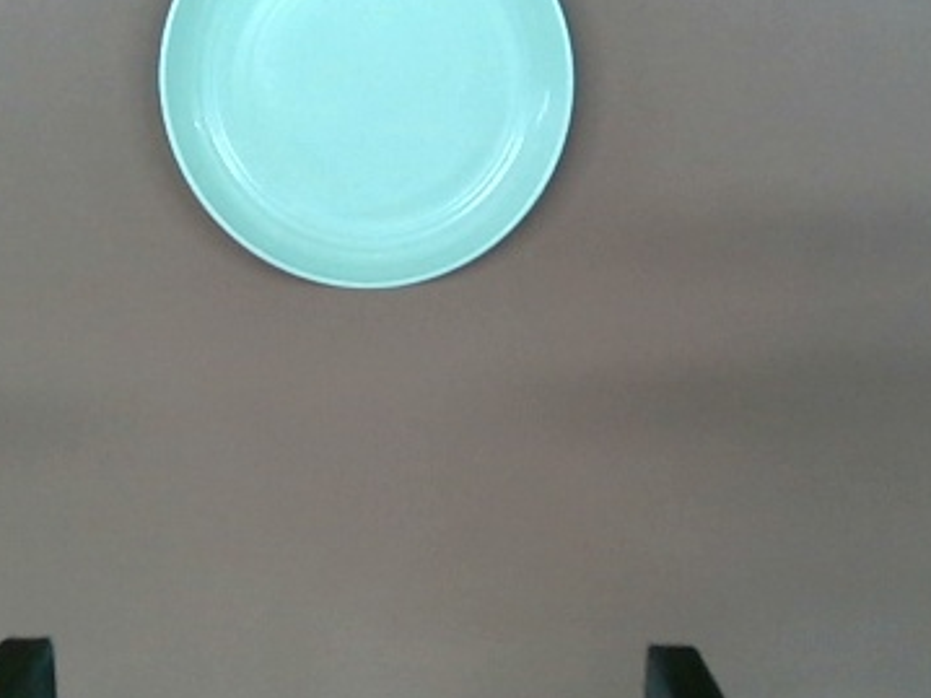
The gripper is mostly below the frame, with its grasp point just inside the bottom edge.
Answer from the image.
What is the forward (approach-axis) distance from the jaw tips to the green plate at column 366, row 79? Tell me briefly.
The green plate: 0.355 m.
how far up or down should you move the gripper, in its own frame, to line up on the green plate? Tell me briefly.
Target offset 0.131 m up.
